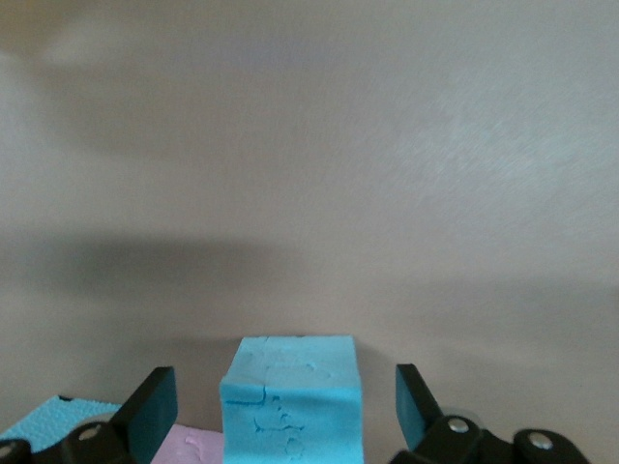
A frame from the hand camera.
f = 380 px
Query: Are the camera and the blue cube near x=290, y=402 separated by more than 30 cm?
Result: no
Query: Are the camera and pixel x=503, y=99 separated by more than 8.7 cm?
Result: yes
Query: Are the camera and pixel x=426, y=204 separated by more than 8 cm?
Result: yes
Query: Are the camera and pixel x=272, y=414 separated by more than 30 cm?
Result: no
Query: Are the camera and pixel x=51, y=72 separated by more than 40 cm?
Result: no
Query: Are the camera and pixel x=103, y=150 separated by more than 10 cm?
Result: yes
